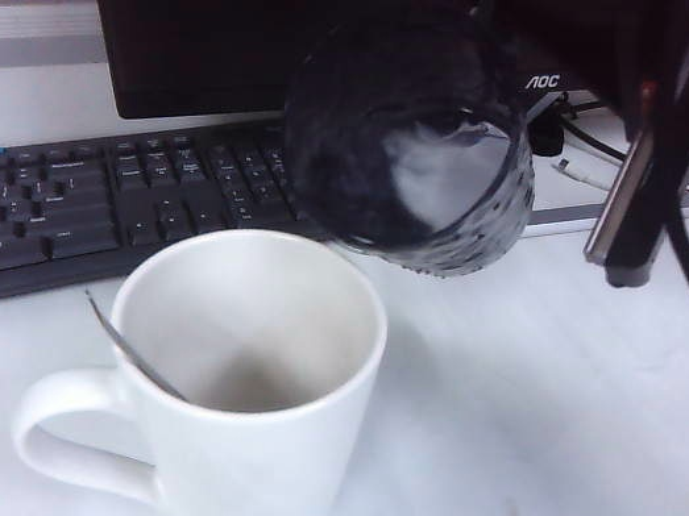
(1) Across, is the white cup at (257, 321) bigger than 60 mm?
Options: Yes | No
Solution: Yes
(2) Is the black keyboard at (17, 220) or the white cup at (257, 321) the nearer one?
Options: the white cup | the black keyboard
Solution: the white cup
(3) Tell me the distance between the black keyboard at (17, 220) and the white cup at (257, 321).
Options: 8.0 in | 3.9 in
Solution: 8.0 in
